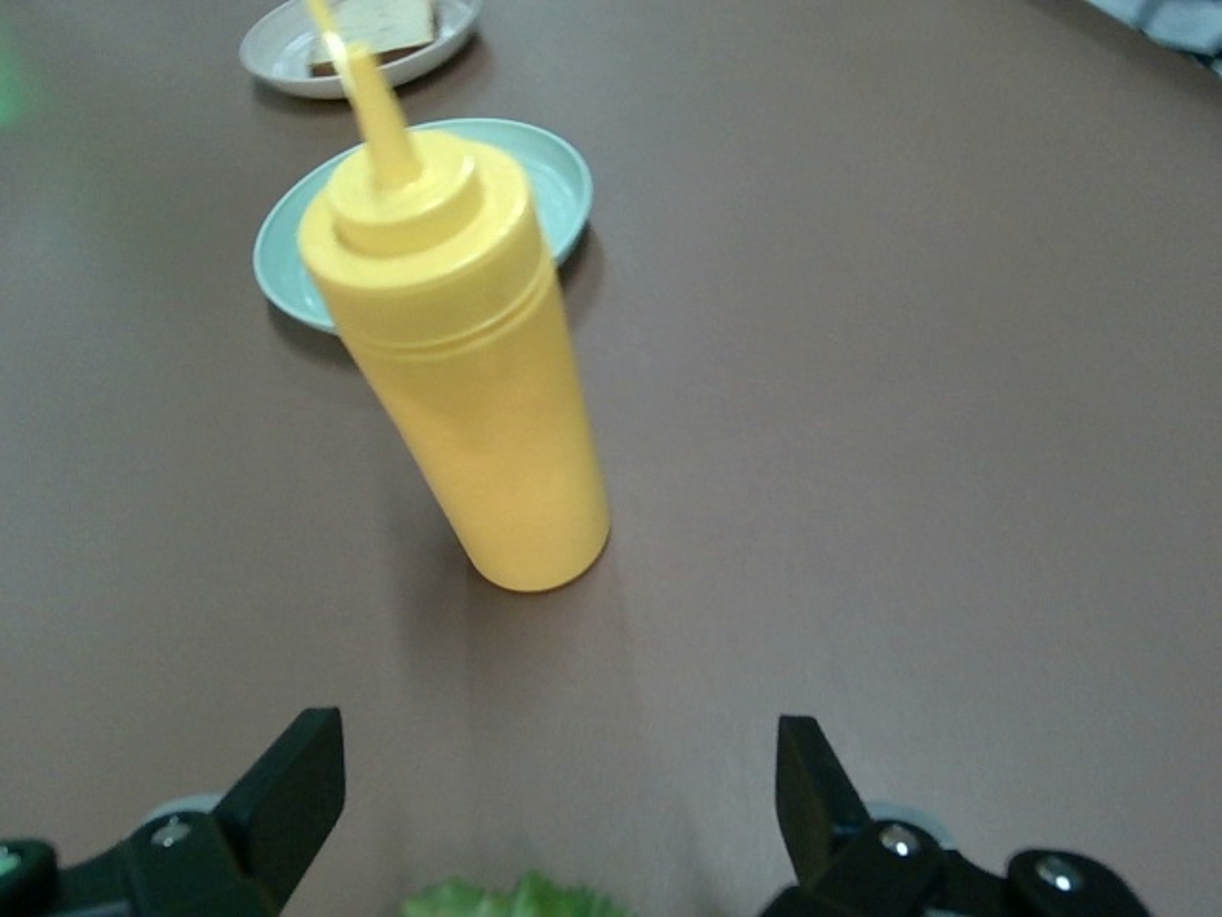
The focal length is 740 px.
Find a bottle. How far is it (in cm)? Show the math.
Position in the image: (468, 381)
Opposite edges: (335, 326), (551, 255)
Size in pixels = sqrt((551 - 335)^2 + (326 - 255)^2) = 227 px
Real size: about 5.9 cm
Depth = focal length * real size / size in pixels = 740 * 5.9 / 227 = 19.2 cm
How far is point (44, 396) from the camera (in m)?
0.411
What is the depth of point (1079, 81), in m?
0.475
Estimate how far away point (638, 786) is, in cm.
25.3
